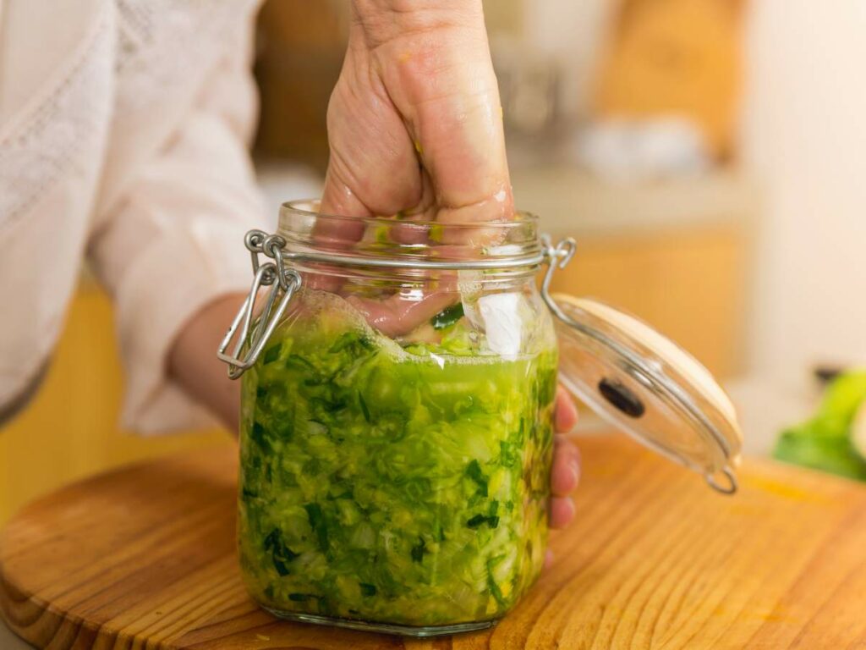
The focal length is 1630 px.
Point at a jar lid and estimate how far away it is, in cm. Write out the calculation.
Location: (647, 388)
Endpoints: (548, 300), (735, 464)
Span in pixels = sqrt((735 - 548)^2 + (464 - 300)^2) = 249 px
Real span ≈ 9.9 cm
Distance from the camera = focal length * real span / span in pixels = 1630 * 9.9 / 249 = 64.8 cm
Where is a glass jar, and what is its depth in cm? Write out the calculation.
Location: (427, 413)
Endpoints: (241, 482), (656, 335)
Span in pixels = sqrt((656 - 241)^2 + (482 - 335)^2) = 440 px
Real span ≈ 15.7 cm
Distance from the camera = focal length * real span / span in pixels = 1630 * 15.7 / 440 = 58.2 cm
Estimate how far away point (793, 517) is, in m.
0.753
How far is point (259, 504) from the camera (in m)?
0.592
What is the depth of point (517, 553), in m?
0.594
